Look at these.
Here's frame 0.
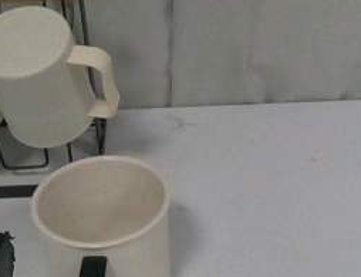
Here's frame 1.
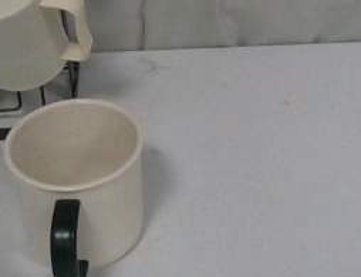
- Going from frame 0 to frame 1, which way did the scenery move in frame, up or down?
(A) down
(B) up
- (B) up
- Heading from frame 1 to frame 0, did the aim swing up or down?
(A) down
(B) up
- (B) up
